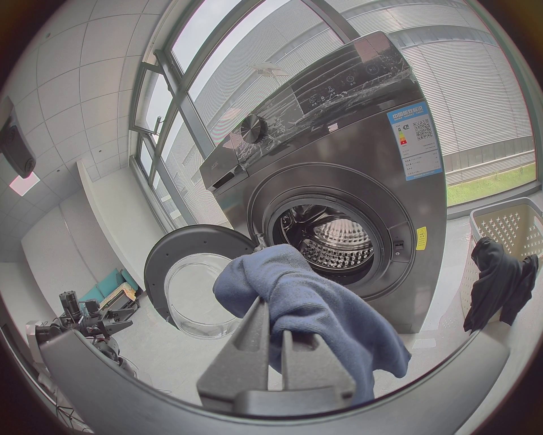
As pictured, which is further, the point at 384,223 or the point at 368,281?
the point at 368,281

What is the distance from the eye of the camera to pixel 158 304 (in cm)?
38.4

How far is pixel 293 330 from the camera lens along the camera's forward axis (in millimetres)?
60

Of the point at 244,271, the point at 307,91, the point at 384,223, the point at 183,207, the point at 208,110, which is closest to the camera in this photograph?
the point at 244,271

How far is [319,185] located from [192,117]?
64.55 inches

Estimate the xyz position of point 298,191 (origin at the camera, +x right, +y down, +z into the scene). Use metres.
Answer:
(0.057, -0.057, 0.319)

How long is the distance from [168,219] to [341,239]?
377.6 centimetres

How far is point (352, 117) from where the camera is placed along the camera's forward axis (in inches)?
7.06

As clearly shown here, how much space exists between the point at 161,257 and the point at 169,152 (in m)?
2.35

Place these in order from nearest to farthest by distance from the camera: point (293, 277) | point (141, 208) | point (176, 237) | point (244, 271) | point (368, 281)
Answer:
point (293, 277), point (244, 271), point (368, 281), point (176, 237), point (141, 208)

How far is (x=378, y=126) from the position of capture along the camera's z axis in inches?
6.57

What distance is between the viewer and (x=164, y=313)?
394mm

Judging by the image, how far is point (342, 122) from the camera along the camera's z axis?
0.19 meters

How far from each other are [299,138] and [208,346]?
1168 mm

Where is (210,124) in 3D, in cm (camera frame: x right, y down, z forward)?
(-63.8, -95.6, 129.6)

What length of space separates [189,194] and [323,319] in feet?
8.35

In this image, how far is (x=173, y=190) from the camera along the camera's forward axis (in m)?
2.33

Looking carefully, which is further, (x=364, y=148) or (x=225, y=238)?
(x=225, y=238)

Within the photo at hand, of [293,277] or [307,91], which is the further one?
[307,91]

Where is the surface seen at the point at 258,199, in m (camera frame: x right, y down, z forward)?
(-0.038, -0.047, 0.391)

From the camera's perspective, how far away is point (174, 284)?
15.33 inches

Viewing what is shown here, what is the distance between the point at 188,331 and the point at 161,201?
144.99 inches

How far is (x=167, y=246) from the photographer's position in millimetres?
378
